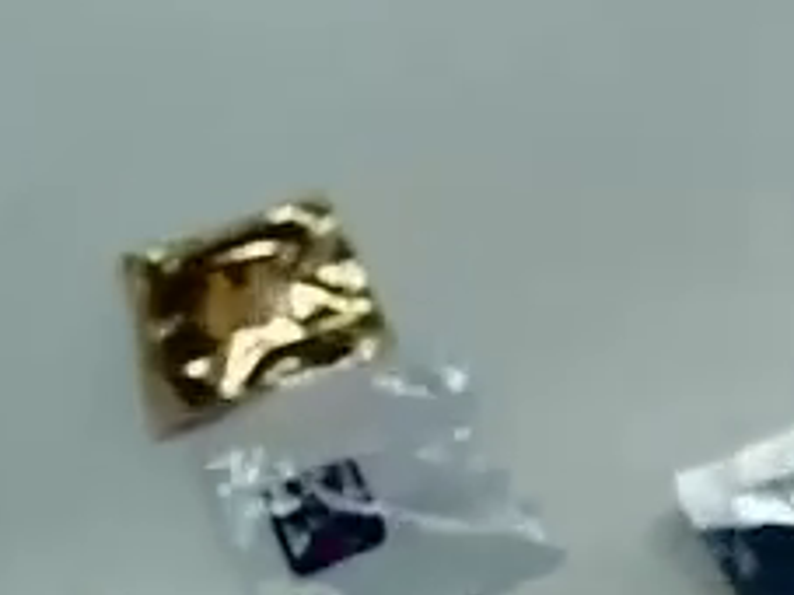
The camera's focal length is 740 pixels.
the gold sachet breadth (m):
0.062
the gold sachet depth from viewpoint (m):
0.191
